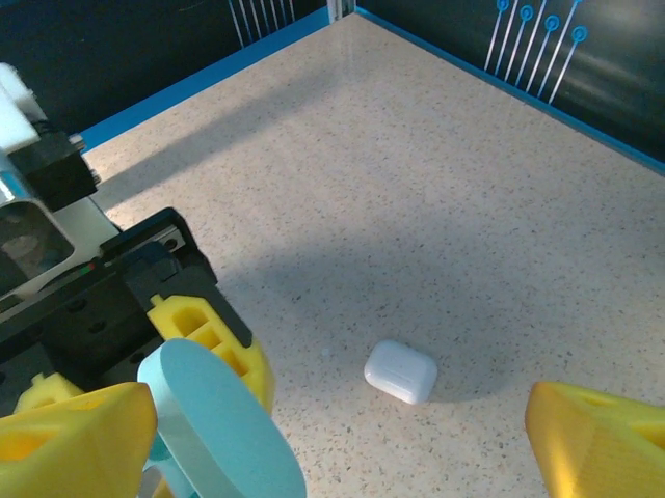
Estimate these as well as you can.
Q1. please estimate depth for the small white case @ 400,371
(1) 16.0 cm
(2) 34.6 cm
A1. 2

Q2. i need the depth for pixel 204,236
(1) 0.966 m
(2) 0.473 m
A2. 2

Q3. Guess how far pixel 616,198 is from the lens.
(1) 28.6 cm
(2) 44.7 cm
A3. 2

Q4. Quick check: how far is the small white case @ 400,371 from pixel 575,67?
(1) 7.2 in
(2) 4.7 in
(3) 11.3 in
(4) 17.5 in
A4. 4

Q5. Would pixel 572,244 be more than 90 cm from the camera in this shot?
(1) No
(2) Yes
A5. 1

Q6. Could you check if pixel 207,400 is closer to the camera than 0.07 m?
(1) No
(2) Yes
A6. 1

